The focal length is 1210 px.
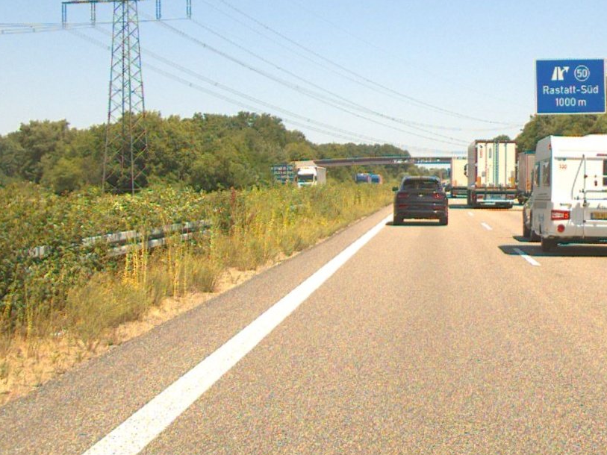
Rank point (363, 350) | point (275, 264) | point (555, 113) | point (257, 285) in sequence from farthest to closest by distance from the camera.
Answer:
point (555, 113) > point (275, 264) > point (257, 285) > point (363, 350)

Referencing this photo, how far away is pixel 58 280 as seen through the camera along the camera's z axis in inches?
523

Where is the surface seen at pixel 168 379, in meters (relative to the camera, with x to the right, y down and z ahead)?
(-1.03, 1.11, 9.56)

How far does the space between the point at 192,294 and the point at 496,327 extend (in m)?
4.99

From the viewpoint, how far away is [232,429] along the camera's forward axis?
25.1 ft

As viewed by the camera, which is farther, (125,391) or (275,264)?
(275,264)

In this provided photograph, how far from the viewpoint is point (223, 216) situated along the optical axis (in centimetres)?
2446

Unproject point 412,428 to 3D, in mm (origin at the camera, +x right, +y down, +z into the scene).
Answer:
(671, 1178, 7430)

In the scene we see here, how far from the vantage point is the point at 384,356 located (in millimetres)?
10622

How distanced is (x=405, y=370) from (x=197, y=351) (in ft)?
6.89

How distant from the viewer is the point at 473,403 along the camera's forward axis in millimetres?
8314

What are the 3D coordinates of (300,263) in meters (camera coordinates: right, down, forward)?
(-0.04, 0.64, 22.48)

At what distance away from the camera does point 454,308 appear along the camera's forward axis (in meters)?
14.5

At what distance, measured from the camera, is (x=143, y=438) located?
7.39m

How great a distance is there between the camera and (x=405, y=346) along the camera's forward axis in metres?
11.1

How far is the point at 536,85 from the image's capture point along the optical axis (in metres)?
66.8

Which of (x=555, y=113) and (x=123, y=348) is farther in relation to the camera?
(x=555, y=113)

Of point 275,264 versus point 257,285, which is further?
point 275,264

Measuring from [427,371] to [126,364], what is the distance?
2.58 m

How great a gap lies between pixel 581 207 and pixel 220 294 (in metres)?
9.84

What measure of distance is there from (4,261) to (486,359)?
5.00 metres

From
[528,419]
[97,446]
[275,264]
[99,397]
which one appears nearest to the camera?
[97,446]

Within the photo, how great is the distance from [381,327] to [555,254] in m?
13.4
